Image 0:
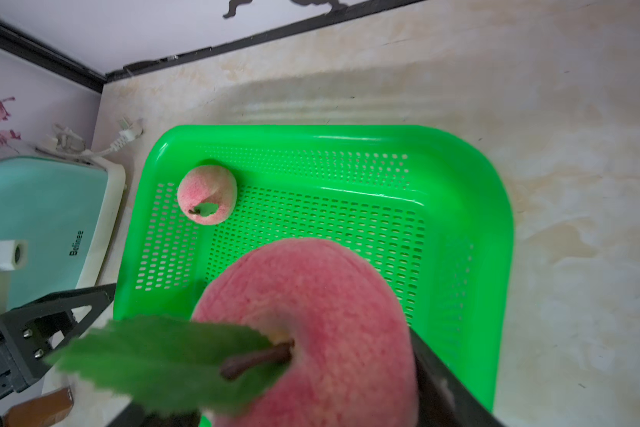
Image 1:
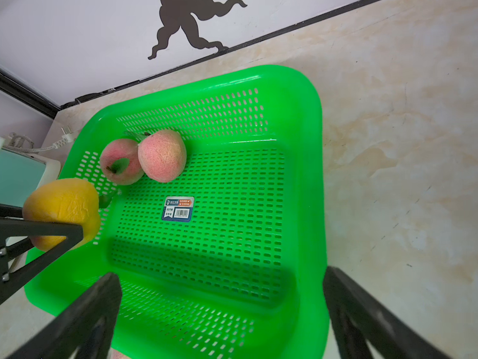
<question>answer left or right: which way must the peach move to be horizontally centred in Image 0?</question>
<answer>right</answer>
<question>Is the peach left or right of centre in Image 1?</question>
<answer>left</answer>
